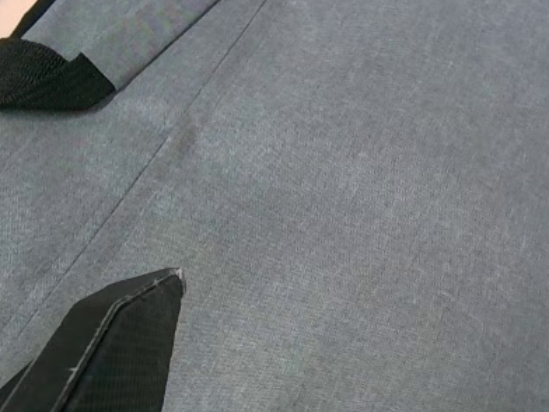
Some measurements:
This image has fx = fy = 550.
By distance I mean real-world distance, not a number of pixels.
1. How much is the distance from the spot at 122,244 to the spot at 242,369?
roughly 6.1 cm
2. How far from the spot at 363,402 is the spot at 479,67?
roughly 16.0 cm
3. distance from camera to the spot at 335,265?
roughly 19.9 cm
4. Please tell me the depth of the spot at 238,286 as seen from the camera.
roughly 19.2 cm
